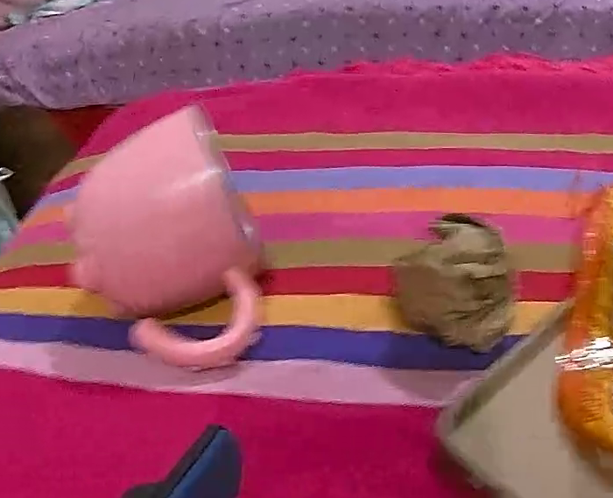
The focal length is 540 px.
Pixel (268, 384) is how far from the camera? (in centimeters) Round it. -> ~19 cm.
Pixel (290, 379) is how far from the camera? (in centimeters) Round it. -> ~19 cm.
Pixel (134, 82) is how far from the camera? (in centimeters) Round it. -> ~105 cm.
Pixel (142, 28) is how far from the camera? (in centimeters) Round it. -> ~101 cm.
